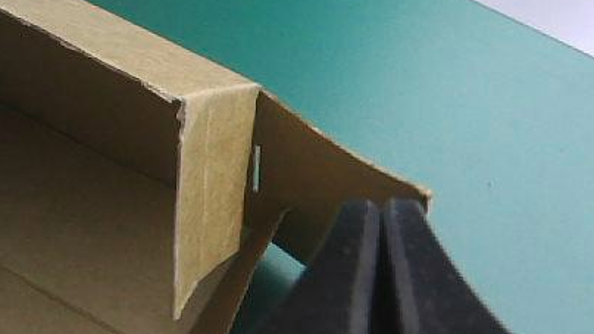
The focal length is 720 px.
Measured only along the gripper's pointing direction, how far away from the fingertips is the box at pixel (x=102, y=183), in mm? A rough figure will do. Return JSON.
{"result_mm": 353}
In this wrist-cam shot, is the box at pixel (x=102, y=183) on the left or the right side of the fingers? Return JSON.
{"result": "left"}
